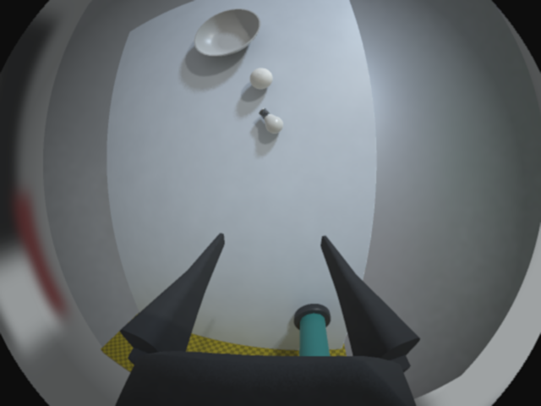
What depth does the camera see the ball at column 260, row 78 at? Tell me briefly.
Close to 27.9 centimeters.

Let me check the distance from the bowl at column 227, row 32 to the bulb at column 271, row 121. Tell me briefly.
I'd say 27.4 centimeters.

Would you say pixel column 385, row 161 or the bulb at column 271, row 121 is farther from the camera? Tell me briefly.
I think pixel column 385, row 161.

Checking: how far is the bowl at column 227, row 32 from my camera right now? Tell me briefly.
Looks like 29.7 centimeters.

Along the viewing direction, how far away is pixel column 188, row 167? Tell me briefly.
36.6 centimeters.

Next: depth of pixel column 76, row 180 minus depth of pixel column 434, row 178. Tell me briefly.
43.8 centimeters more distance.

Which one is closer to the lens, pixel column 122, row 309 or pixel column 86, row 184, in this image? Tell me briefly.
I'd say pixel column 86, row 184.

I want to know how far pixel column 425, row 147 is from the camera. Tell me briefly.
Its depth is about 89.0 centimeters.

